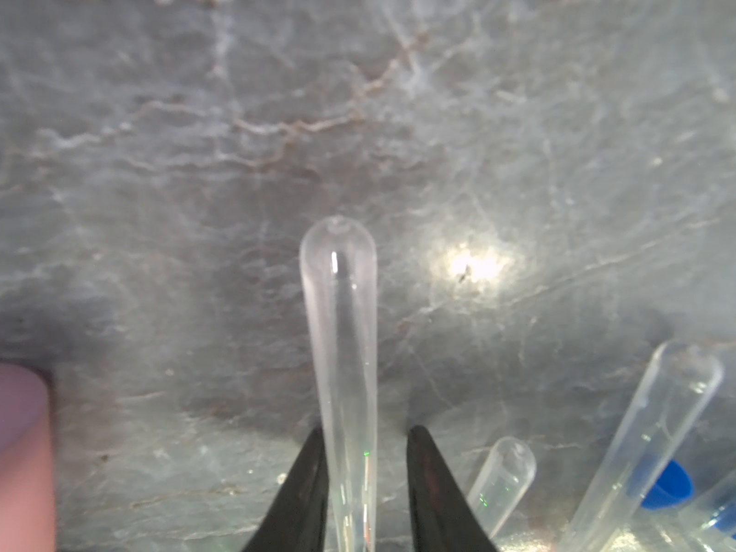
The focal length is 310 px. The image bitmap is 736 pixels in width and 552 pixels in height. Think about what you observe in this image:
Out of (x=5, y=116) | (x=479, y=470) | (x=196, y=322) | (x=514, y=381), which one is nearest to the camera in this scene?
(x=5, y=116)

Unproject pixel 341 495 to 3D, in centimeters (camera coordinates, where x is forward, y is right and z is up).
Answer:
(10.6, -0.9, -7.0)

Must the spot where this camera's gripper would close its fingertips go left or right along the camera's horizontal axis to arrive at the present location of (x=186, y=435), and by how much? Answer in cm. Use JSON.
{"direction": "left", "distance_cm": 4.9}

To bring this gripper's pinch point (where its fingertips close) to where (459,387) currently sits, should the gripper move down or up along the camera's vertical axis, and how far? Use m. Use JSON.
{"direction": "up", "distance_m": 0.020}

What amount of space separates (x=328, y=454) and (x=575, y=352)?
77 mm

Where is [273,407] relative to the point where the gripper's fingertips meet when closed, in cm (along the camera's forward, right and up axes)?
(-1.2, -2.4, 1.6)

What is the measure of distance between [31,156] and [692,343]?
0.15 metres

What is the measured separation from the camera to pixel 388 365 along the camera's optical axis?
80mm

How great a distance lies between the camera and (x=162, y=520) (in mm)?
110

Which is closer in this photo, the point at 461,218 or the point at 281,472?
the point at 461,218

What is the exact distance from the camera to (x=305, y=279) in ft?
0.21

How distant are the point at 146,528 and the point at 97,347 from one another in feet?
0.29

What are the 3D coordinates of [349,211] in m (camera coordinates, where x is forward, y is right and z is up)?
(0.057, -0.003, 0.011)

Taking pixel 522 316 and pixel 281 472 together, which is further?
pixel 281 472

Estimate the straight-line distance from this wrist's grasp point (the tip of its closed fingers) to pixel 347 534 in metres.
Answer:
0.05

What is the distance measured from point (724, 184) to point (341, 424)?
10.1 centimetres

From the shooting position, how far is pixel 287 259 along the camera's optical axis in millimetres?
61

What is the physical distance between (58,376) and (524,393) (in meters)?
0.12

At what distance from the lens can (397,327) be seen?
7.3 cm

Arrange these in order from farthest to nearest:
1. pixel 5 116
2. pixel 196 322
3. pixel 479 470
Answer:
pixel 479 470 > pixel 196 322 > pixel 5 116

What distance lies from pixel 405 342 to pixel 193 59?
0.07 m

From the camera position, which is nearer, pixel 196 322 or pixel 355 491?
pixel 196 322

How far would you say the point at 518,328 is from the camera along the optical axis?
78 millimetres

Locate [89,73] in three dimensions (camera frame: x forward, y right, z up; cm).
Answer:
(4.1, -3.8, 2.6)

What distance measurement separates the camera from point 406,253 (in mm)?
63

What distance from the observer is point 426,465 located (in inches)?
3.01

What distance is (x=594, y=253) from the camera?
0.225 feet
